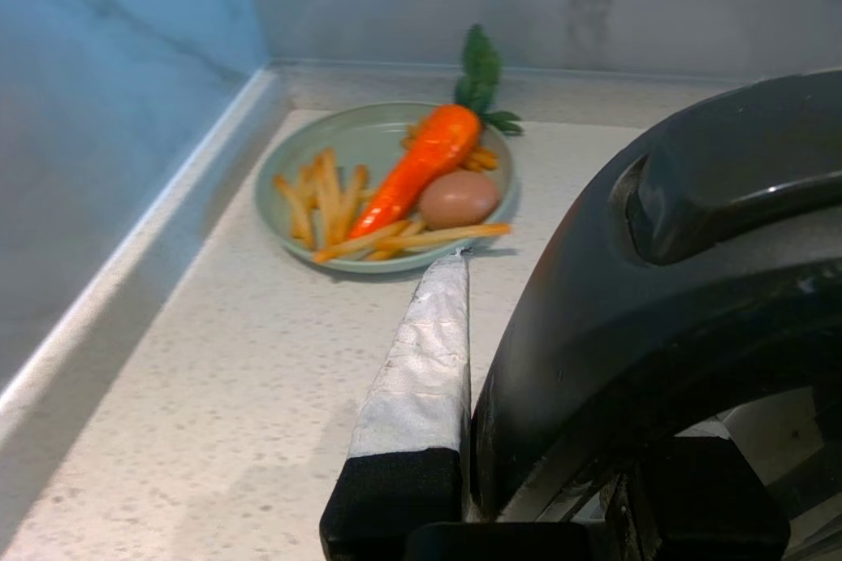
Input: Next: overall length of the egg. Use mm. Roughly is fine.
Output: 58
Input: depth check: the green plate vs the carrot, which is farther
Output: green plate
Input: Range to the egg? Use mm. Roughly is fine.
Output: 367
